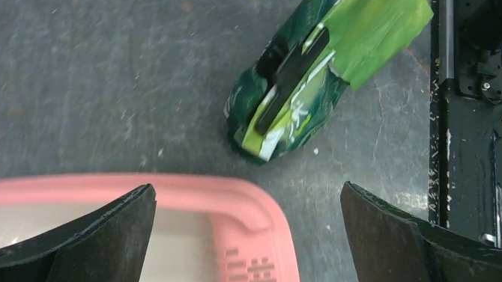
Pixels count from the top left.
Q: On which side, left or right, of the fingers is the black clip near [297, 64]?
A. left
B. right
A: B
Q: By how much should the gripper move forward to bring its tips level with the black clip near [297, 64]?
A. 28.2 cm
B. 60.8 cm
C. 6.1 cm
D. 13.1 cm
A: D
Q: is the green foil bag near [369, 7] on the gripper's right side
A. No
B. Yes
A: B
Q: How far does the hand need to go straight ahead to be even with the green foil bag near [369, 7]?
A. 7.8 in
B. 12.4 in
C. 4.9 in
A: A
